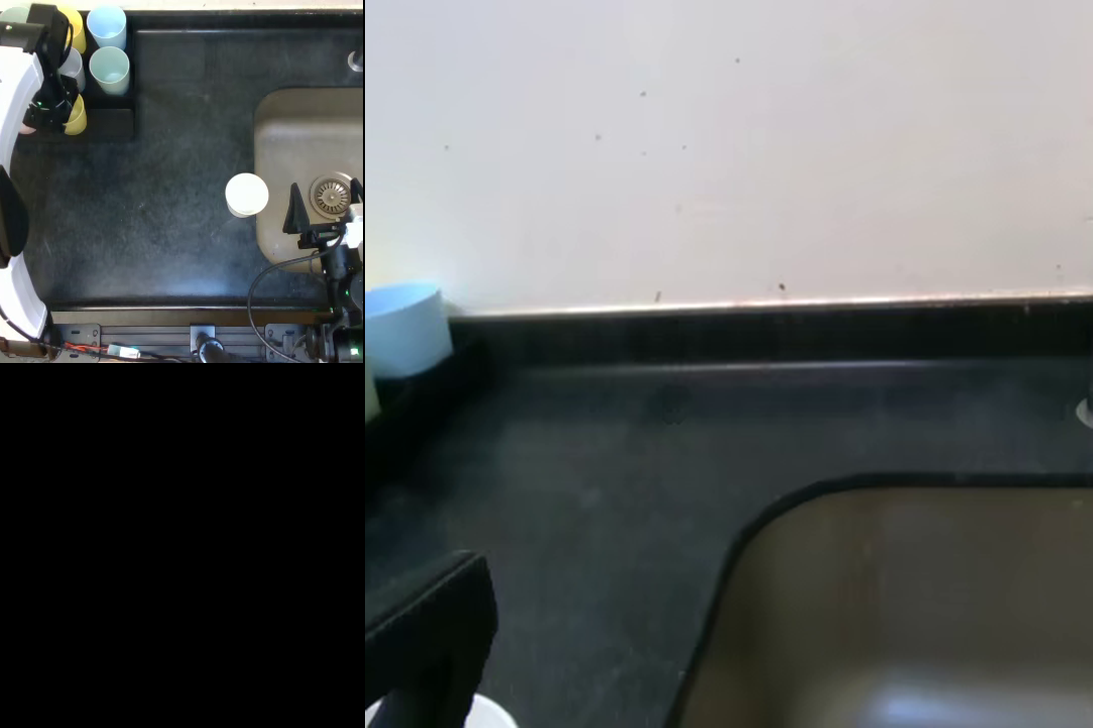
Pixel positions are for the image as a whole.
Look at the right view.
How far is it from the wall at x=785, y=142 over to the point at x=440, y=527? Round it. Answer: about 13 inches
Estimate how far from the lens the point at x=595, y=262 is. Round it. Answer: about 21 inches
If you measured from the camera, would the point at x=600, y=389 or the wall at x=785, y=142 be closer? Answer: the wall at x=785, y=142
Report the depth value at the point at x=955, y=573. Round it. Answer: about 12 inches
How far into the scene is the point at x=1037, y=658, counting from the camera? Round it. Answer: about 10 inches
